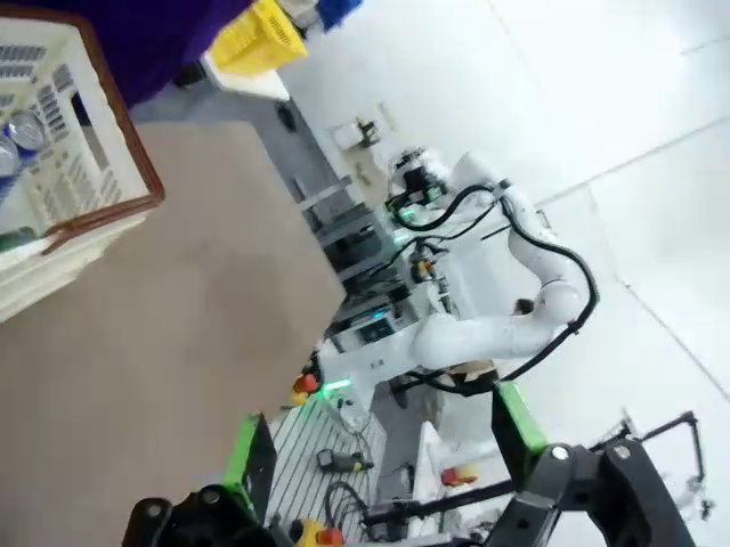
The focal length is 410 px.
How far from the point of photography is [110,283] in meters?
0.536

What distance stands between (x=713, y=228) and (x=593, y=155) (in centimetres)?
164.9

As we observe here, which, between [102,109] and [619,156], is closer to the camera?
[102,109]

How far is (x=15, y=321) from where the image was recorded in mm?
357

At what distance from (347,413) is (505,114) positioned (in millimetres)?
3181

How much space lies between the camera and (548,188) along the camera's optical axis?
3514mm

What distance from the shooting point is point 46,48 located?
29.2cm

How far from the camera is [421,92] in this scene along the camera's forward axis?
334.3cm

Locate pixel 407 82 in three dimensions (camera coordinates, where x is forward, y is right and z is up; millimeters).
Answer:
(3322, 426, 1752)

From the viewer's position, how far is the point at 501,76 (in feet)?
10.365

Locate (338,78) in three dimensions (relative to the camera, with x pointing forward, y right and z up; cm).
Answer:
(338.4, -18.6, 182.5)

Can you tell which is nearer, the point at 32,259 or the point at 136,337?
the point at 32,259

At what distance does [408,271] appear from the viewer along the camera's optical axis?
2.369 m

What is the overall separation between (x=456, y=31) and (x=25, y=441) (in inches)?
149.50

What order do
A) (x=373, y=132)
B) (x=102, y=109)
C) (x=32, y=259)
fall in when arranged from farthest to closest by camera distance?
(x=373, y=132) → (x=102, y=109) → (x=32, y=259)

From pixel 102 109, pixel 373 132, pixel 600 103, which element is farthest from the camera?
pixel 600 103

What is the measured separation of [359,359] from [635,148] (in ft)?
11.868

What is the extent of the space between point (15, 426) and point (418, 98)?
3642 mm

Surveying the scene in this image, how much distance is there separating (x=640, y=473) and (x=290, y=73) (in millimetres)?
3934

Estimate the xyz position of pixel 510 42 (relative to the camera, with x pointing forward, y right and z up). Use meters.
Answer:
(3.007, 1.310, 2.081)

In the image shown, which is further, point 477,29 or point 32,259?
point 477,29

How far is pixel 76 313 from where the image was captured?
0.455 metres

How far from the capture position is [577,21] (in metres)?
2.777
